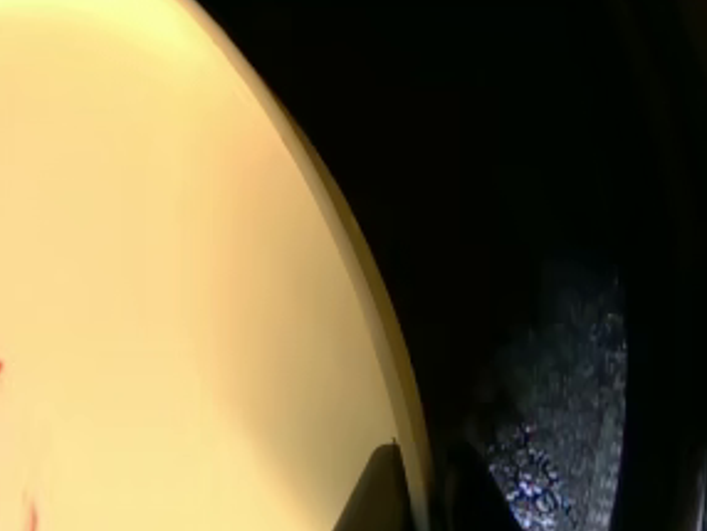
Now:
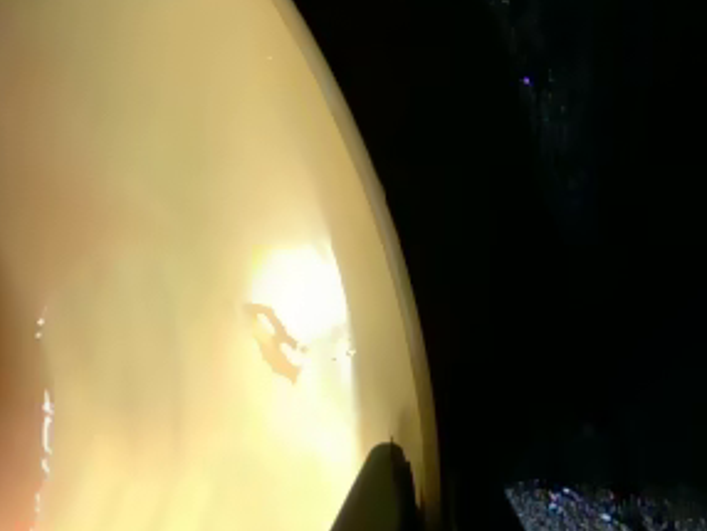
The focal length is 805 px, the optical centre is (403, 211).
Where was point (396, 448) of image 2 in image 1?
on the gripper
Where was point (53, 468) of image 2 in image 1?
out of view
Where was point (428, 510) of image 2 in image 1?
on the gripper
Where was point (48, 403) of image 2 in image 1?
out of view
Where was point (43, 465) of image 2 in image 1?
out of view
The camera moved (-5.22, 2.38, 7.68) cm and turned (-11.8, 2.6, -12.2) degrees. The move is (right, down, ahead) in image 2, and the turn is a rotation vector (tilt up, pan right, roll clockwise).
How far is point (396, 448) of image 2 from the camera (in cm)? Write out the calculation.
In image 1: it moves with the camera, so can't triangulate
Depth ≈ 8.9 cm
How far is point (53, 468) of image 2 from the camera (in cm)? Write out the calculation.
In image 1: out of view, so can't triangulate
Depth ≈ 11.5 cm
